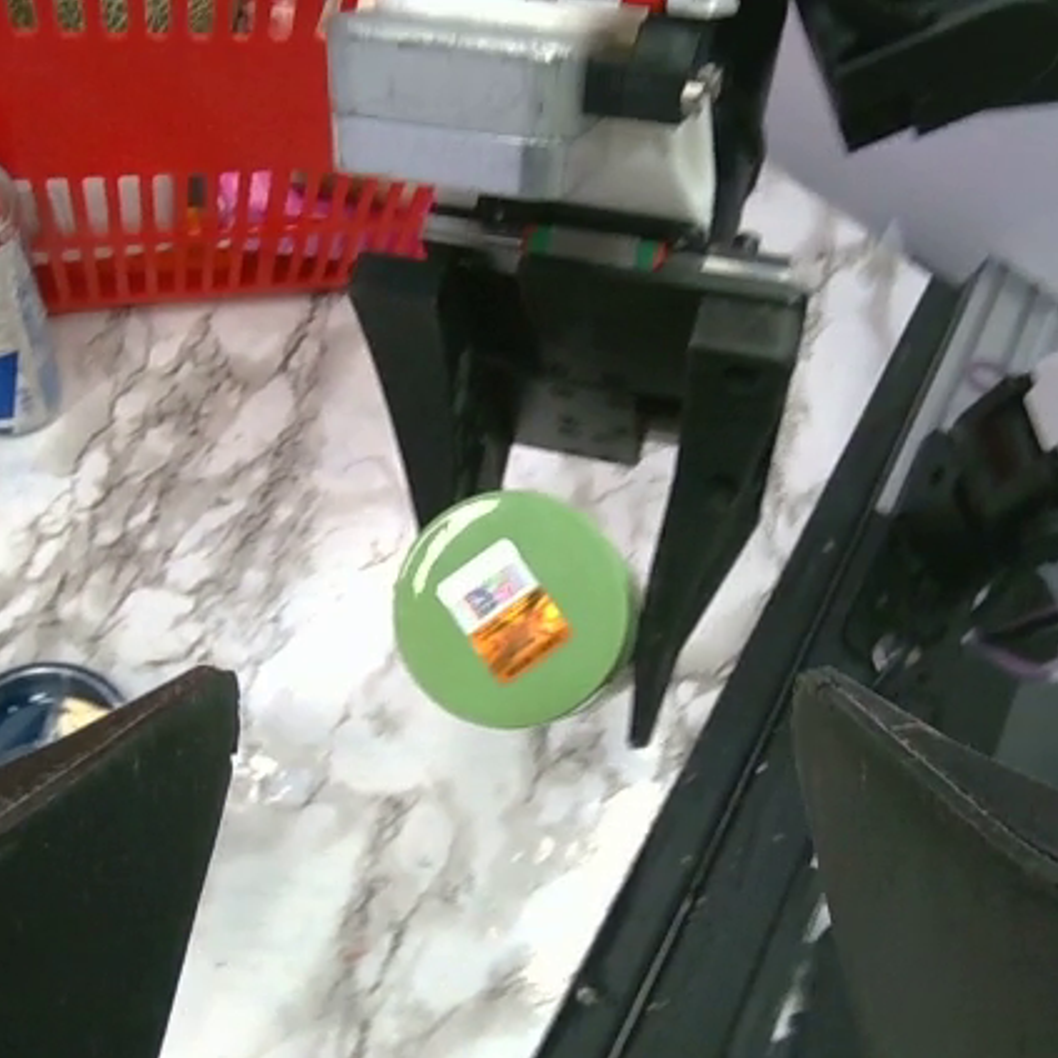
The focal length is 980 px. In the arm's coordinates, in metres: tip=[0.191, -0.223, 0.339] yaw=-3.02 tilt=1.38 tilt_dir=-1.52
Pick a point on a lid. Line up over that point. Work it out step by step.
Lid: at (511, 601)
Going straight down, the gripper lands at: (312, 949)
Gap right in the image: about 0.010 m
Gap up in the image: about 0.034 m
Image right, in the arm's axes = (cos(yaw), sin(yaw)) = (cos(-3.02), sin(-3.02)) = (-0.993, -0.121)
Image up, in the arm's axes = (-sin(yaw), cos(yaw)) = (0.121, -0.993)
Move = gap right * image right + gap up * image up = 0.010 * (-0.993, -0.121) + 0.034 * (0.121, -0.993) = (-0.006, -0.035) m
Goal = tip + move = (0.191, -0.223) + (-0.006, -0.035) = (0.185, -0.258) m
Length of the move = sqrt((-0.006)^2 + (-0.035)^2) = 0.036 m
Lined up before the move (within 0.02 m)? 0.036 >= 0.02, so no
